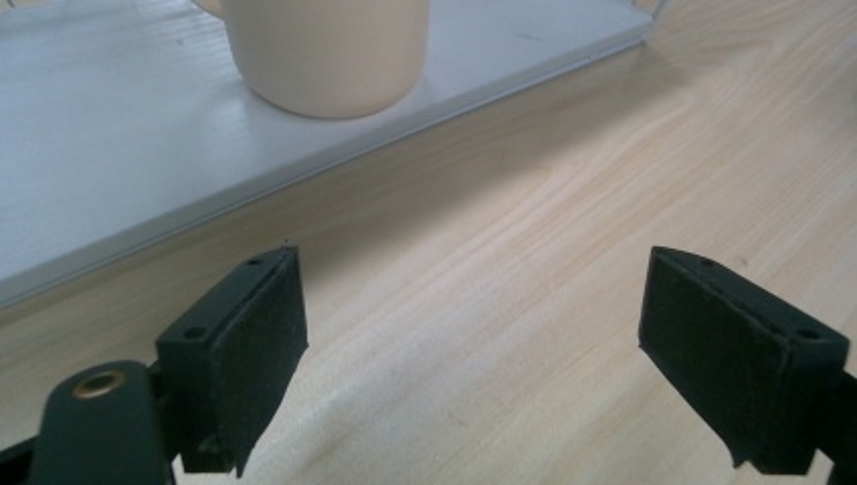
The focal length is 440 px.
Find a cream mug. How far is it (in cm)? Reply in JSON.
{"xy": [328, 55], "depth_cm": 16.2}
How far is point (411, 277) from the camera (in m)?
0.169
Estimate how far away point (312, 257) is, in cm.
16.8
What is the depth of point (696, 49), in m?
0.298
